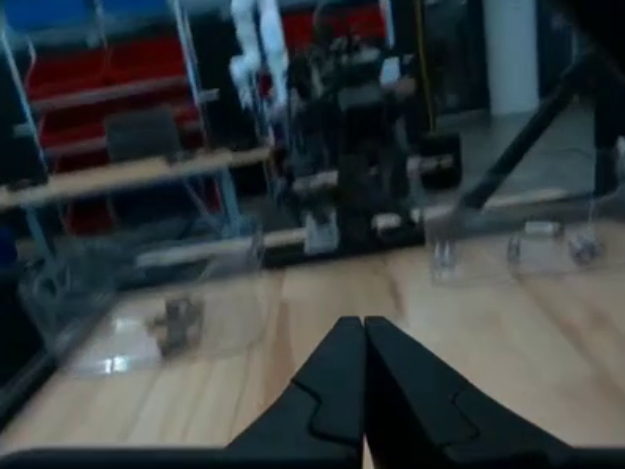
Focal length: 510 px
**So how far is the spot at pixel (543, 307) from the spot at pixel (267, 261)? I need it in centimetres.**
38.8 centimetres

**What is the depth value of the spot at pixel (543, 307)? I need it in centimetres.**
51.3 centimetres

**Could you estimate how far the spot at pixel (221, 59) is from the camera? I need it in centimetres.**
353.1 centimetres

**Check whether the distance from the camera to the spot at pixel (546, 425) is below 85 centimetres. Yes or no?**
yes

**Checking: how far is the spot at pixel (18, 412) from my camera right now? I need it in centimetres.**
48.3 centimetres

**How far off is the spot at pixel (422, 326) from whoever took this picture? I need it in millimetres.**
520 millimetres

